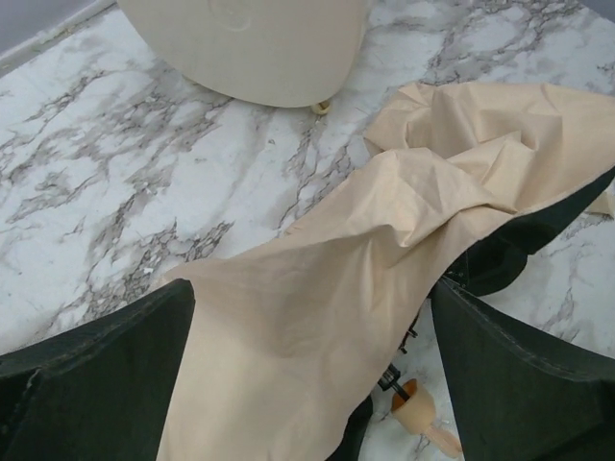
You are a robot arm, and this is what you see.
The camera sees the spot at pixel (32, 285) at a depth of 400 mm.
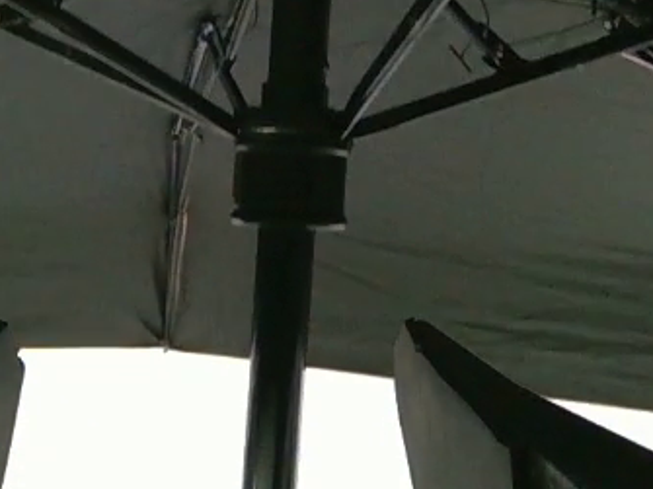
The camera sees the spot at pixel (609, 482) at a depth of 80 mm.
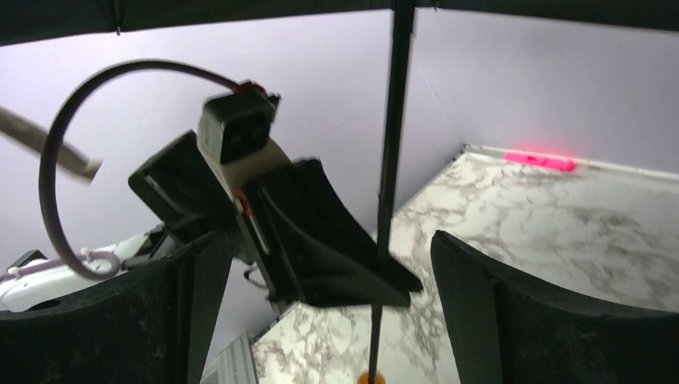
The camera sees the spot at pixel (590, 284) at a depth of 462 mm.
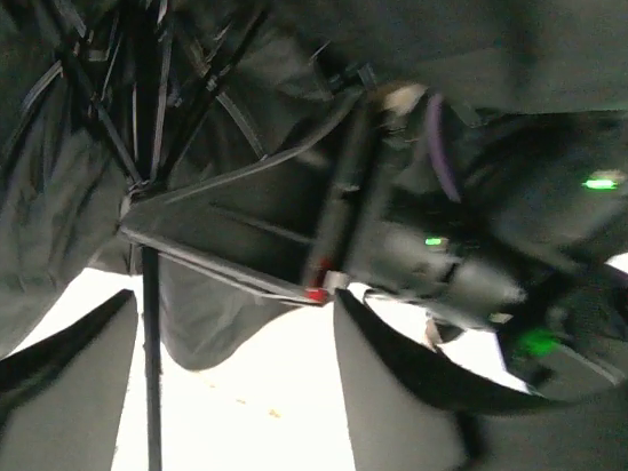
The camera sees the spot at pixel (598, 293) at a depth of 274 mm.
